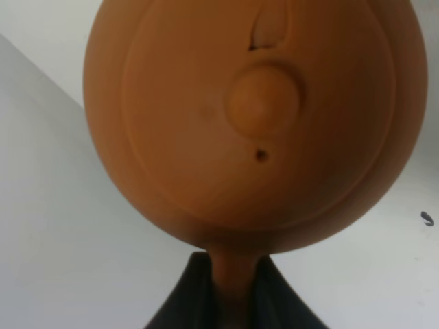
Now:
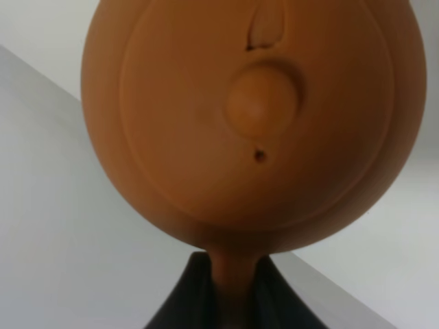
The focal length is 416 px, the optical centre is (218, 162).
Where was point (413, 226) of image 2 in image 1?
[361, 237]
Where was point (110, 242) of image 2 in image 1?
[55, 221]
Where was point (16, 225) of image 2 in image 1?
out of view
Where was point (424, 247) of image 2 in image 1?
[369, 258]
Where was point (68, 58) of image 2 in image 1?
[35, 24]
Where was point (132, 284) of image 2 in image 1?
[74, 266]
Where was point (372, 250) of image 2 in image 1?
[318, 256]
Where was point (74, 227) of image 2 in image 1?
[18, 202]
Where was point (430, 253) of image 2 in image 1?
[373, 264]
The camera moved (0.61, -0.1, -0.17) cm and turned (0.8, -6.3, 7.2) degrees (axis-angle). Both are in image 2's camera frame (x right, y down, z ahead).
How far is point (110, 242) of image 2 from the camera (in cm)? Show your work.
Same point in image 1: (55, 221)
Lens distortion: small
Corrected for the turn = (55, 221) rotated by (-0.8, 6.3, -7.2) degrees = (114, 241)
Disparity in x = 114 - 110 = 4 px, too small to triangulate
Depth ≈ 46.1 cm
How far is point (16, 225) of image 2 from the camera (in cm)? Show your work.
Same point in image 1: out of view, so can't triangulate
Depth ≈ 44.8 cm
